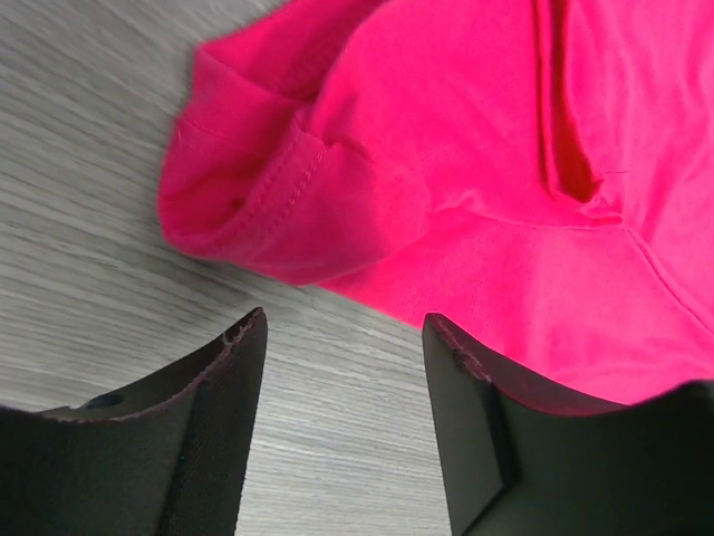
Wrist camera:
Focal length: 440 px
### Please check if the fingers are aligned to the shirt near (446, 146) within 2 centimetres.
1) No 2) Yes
1

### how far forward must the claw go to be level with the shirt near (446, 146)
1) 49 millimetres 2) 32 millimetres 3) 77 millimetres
3

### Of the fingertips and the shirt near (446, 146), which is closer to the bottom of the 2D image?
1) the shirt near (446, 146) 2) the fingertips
2

